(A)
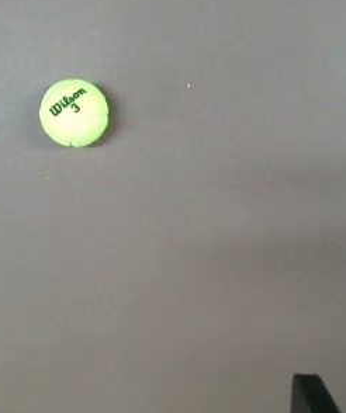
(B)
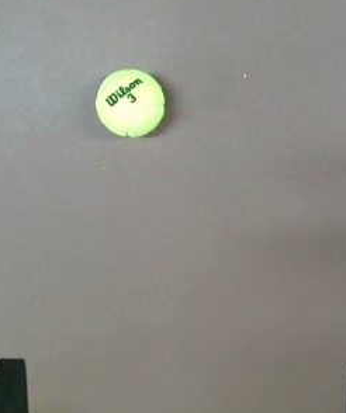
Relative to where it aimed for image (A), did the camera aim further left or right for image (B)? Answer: Left.
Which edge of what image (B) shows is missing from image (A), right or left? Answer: Left.
